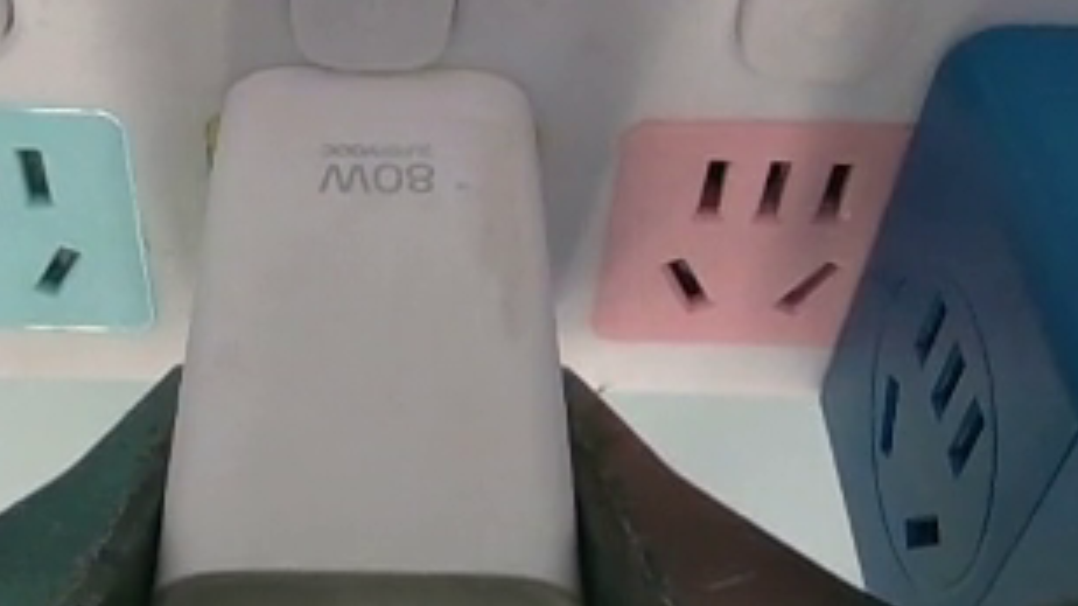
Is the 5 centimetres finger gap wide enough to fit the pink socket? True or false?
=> True.
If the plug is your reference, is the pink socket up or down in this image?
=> Up.
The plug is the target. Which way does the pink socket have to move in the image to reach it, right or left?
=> Left.
